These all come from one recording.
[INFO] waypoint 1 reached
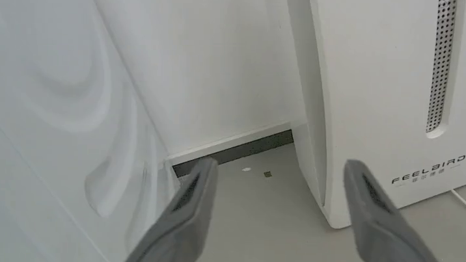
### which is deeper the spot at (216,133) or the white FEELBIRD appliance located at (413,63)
the spot at (216,133)

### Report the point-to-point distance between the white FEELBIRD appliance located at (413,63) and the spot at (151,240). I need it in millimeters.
roughly 428 mm

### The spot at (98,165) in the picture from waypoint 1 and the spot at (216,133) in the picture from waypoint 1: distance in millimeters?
roughly 443 mm

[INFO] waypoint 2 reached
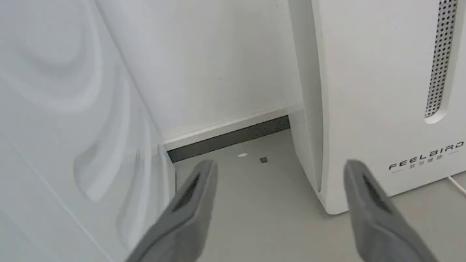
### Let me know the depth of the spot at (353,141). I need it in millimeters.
roughly 466 mm

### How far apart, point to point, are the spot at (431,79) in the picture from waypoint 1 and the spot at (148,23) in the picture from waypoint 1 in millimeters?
roughly 555 mm

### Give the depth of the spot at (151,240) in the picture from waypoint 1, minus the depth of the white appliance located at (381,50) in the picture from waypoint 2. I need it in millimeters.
-307 mm

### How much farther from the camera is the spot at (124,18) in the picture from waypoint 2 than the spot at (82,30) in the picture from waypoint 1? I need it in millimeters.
159 mm

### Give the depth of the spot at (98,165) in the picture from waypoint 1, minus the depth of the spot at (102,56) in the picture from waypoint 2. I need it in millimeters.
-167 mm

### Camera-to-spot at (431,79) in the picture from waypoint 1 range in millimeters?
roughly 417 mm

